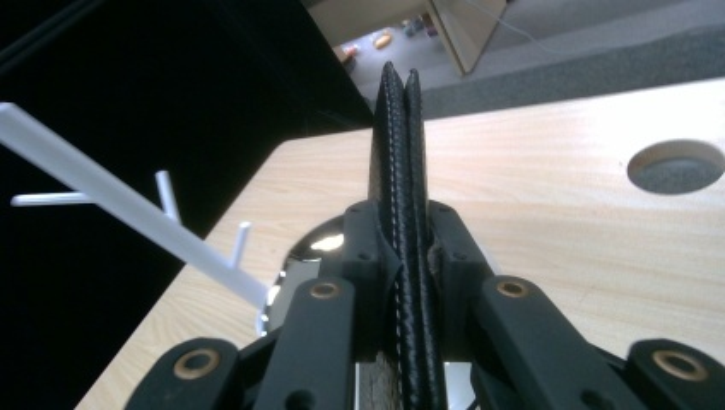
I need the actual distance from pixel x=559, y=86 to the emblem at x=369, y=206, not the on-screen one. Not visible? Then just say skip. skip
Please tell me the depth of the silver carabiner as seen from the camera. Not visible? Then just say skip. skip
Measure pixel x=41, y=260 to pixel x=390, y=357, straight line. 877 millimetres.
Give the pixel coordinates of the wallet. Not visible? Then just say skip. x=402, y=212
